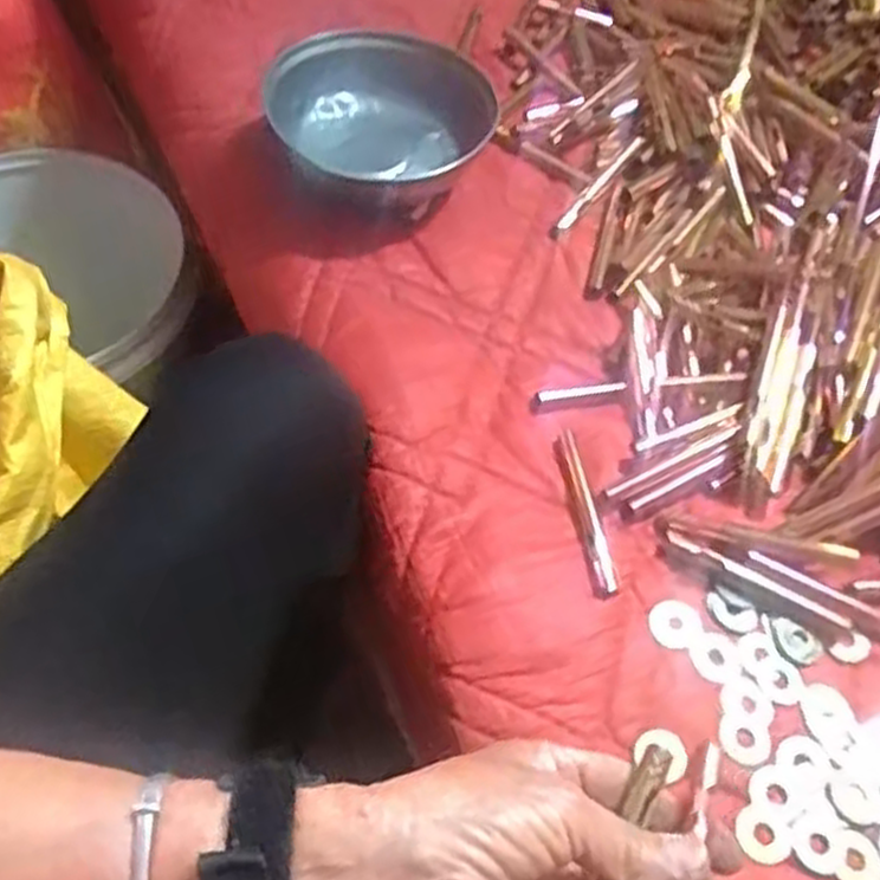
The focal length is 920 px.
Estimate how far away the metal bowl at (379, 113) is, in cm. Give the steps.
Edge pixels: (263, 116), (498, 116)
True size ≈ 15.0 cm
Size in pixels = 498 − 263 = 235 px
Depth = focal length × true size / size in pixels = 920 × 15.0 / 235 = 58.7 cm
